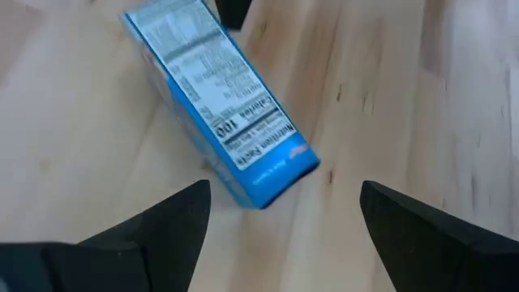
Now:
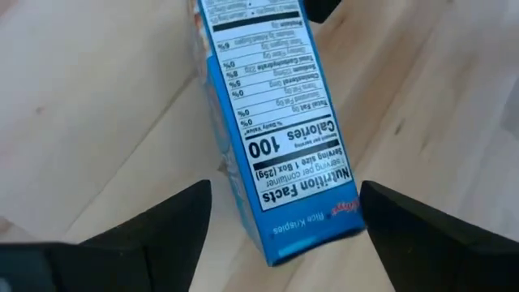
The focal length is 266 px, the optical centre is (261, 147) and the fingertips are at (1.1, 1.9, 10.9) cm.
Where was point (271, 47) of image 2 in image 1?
[208, 60]
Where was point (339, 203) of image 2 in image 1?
[292, 149]
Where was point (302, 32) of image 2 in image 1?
[227, 43]
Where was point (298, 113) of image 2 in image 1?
[242, 98]
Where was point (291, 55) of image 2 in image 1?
[224, 61]
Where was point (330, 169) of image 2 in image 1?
[278, 128]
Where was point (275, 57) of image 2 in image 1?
[214, 66]
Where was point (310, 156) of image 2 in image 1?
[261, 124]
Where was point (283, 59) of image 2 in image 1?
[220, 65]
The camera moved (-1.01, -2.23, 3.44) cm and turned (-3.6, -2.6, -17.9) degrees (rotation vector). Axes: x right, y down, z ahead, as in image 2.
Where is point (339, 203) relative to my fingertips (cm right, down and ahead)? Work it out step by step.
Same point in image 1: (292, 149)
Lens distortion: small
With the camera's turn undone = (292, 149) rotated by (3.6, 2.6, 17.9) degrees = (305, 144)
Parallax in y = 144 - 203 = -59 px
Pixels from centre = 144 - 147 = -3 px
Depth = (focal length * move down - pixels from centre * move ahead) / parallax = (266 * (-2.23) - (-3) * 3.44) / (-59) = (-593.18 - (-10.32)) / (-59) = -582.86 / (-59) = 9.9 cm
Right of the camera = (x - centre x) * depth / focal length = (339 - 261) * 9.9 / 266 = 2.9 cm
Down from the camera = (y - centre y) * depth / focal length = (203 - 147) * 9.9 / 266 = 2.1 cm
From the fingertips = (right, down, depth) - fingertips = (2.9, 2.1, 9.9) - (1.1, 1.9, 10.9) = (1.8, 0.2, -1.0) cm
Between the fingers? yes
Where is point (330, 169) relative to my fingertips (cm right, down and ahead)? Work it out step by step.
Same point in image 1: (278, 128)
Lens distortion: small
With the camera's turn undone = (278, 128) rotated by (3.6, 2.6, 17.9) degrees = (298, 119)
Parallax in y = 119 - 169 = -50 px
Pixels from centre = 119 - 147 = -28 px
Depth = (focal length * move down - pixels from centre * move ahead) / parallax = (266 * (-2.23) - (-28) * 3.44) / (-50) = (-593.18 - (-96.32)) / (-50) = -496.86 / (-50) = 9.9 cm
Right of the camera = (x - centre x) * depth / focal length = (330 - 261) * 9.9 / 266 = 2.6 cm
Down from the camera = (y - centre y) * depth / focal length = (169 - 147) * 9.9 / 266 = 0.8 cm
From the fingertips = (right, down, depth) - fingertips = (2.6, 0.8, 9.9) - (1.1, 1.9, 10.9) = (1.5, -1.1, -1.0) cm
Between the fingers? maybe
